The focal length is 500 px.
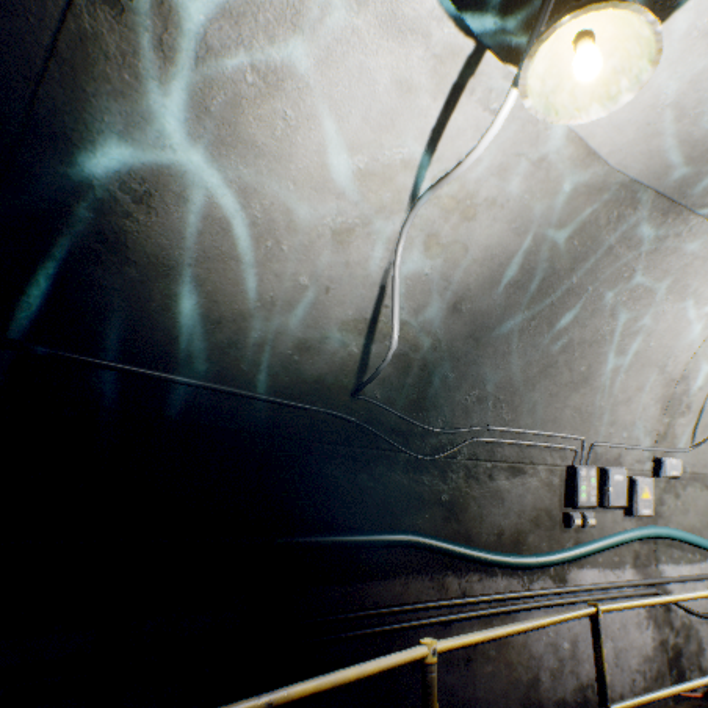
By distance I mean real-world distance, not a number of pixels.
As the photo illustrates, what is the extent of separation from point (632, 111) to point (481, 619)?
359 centimetres

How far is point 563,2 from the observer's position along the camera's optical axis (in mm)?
2154

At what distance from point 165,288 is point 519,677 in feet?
12.7

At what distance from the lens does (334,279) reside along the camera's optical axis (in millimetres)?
3104

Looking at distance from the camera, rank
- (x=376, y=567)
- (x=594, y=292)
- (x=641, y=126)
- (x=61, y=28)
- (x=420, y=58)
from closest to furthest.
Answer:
(x=61, y=28), (x=420, y=58), (x=641, y=126), (x=376, y=567), (x=594, y=292)

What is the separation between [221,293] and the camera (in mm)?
2748

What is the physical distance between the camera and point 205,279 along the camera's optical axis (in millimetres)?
2678

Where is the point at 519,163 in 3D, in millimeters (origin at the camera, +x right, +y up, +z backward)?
(996, 1119, -3037)

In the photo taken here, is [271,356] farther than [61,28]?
Yes

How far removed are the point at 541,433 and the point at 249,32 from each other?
139 inches

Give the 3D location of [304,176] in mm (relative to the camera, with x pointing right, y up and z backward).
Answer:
(-235, 887, -2702)

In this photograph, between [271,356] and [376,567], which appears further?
[376,567]

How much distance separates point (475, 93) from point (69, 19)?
1742 millimetres

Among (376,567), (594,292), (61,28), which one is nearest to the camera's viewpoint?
(61,28)

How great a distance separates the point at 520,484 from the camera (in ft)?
13.9

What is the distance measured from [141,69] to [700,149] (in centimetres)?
289

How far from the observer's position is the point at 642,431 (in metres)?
4.85

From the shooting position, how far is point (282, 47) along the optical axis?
7.55 ft

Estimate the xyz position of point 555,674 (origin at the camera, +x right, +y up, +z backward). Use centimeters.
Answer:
(172, -274, -387)

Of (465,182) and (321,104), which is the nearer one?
(321,104)

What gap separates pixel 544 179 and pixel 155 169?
2210 millimetres

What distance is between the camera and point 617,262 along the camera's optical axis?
150 inches

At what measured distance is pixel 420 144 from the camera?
9.23 ft
